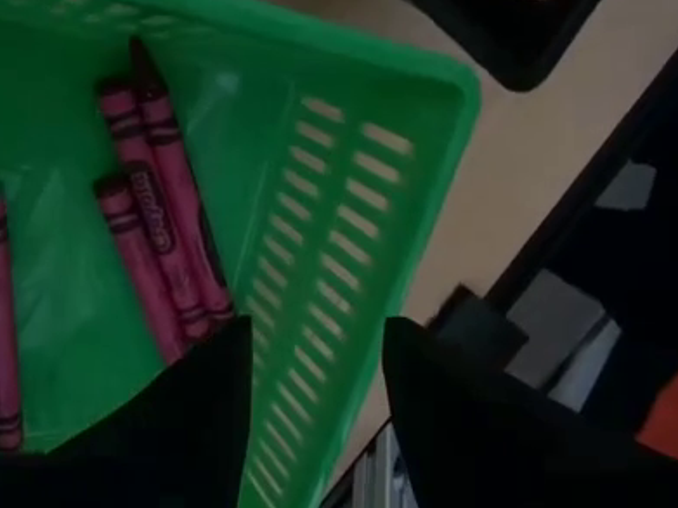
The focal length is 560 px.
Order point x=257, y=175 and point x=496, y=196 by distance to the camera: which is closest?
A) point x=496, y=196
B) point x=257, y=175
B

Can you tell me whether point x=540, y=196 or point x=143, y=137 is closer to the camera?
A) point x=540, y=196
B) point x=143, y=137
B

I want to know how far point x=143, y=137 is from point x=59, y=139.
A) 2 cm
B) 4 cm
A

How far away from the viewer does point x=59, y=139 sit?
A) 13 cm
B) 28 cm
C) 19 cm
A

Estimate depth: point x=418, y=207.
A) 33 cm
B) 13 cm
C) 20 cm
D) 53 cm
B

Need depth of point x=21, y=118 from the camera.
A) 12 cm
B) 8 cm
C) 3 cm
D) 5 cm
A

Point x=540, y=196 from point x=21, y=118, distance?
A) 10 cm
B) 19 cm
B

